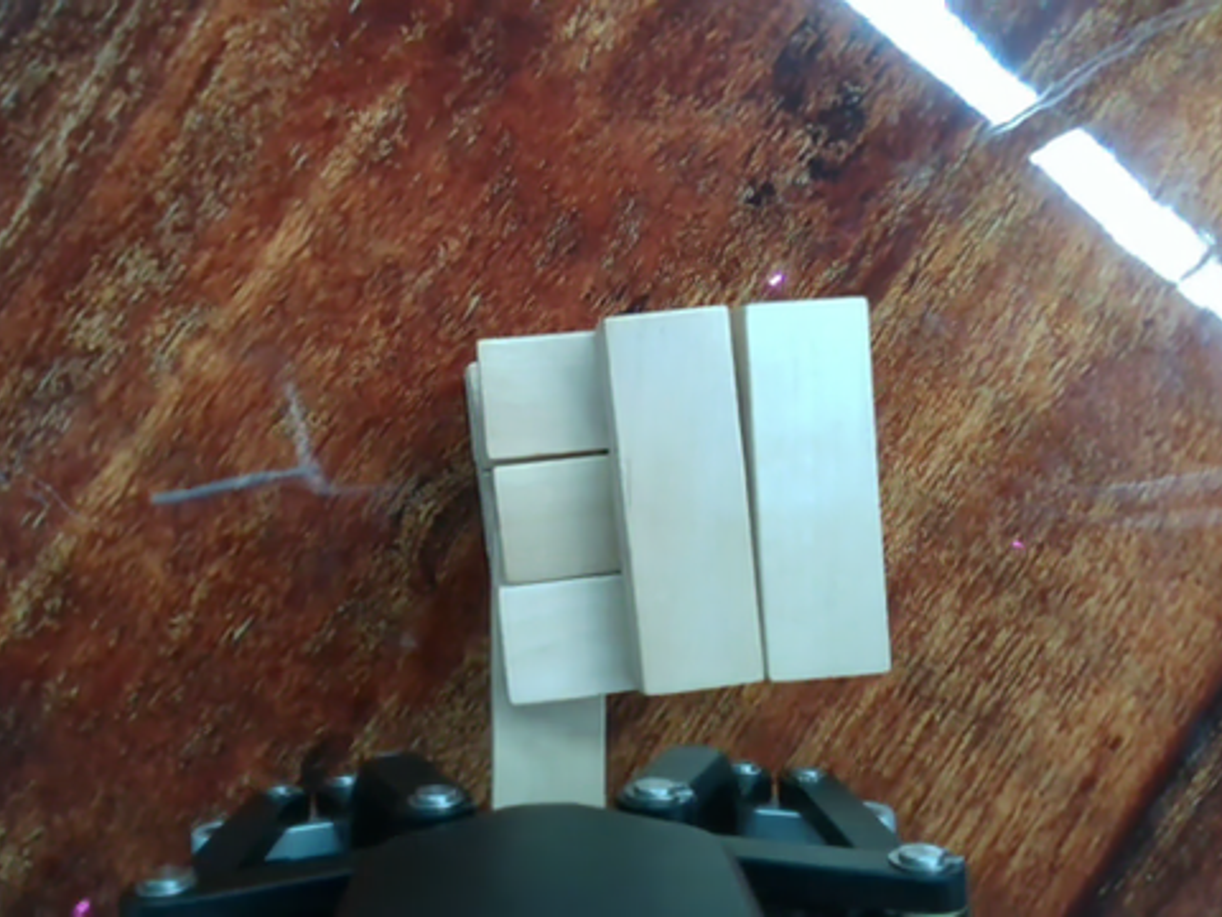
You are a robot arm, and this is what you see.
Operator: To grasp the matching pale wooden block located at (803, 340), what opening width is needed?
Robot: approx. 0.025 meters
